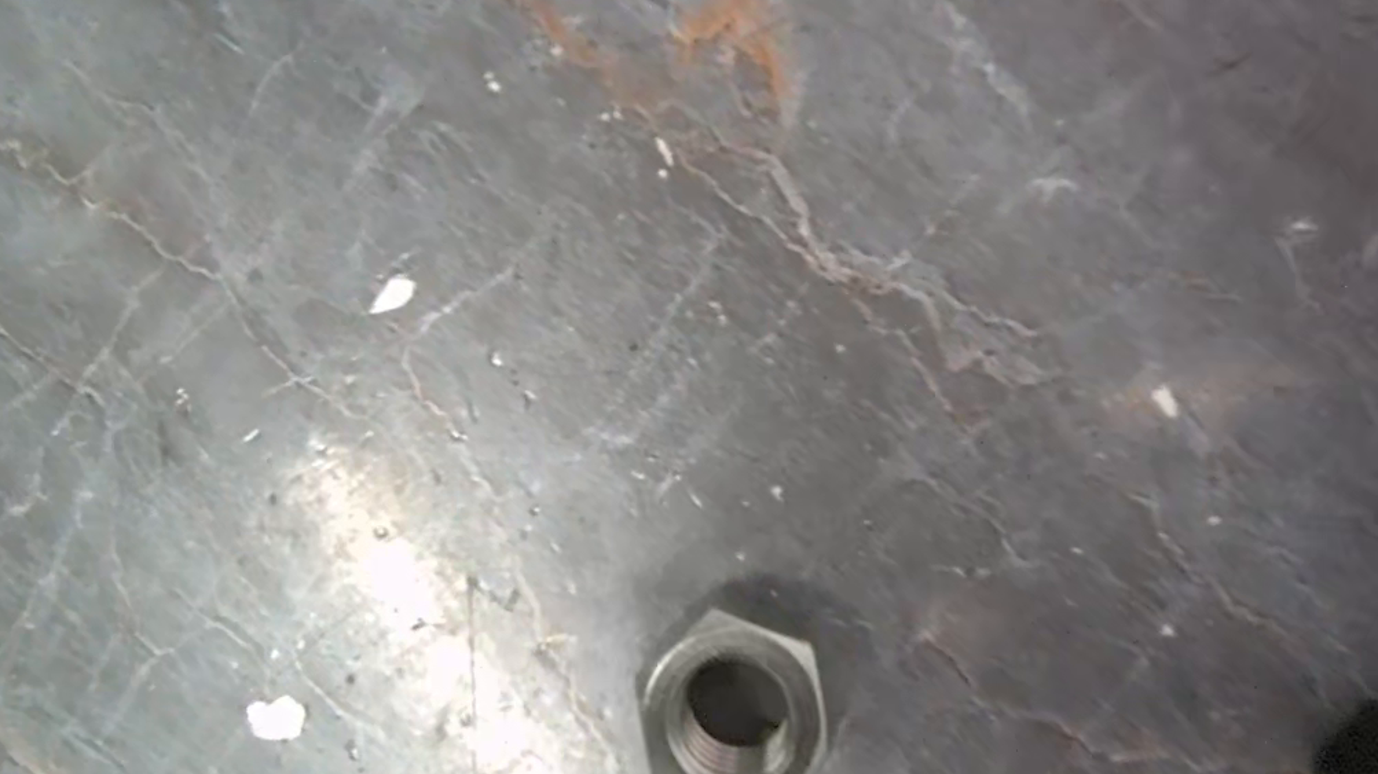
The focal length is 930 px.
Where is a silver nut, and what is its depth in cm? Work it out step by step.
Position in the image: (735, 719)
Edge pixels: (644, 684), (821, 749)
Apparent span = sqrt((821 - 644)^2 + (749 - 684)^2) = 189 px
Physical span: about 2.4 cm
Depth = focal length * physical span / apparent span = 930 * 2.4 / 189 = 11.8 cm
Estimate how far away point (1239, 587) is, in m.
0.13
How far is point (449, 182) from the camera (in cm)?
12.9
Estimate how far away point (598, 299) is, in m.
0.13
